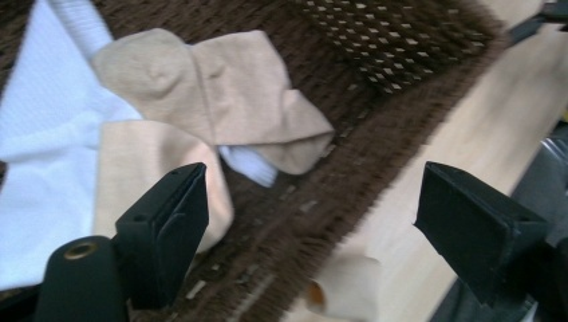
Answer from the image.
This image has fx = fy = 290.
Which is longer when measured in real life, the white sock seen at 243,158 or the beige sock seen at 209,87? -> The beige sock.
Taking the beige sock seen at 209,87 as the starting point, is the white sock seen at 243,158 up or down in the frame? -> Down.
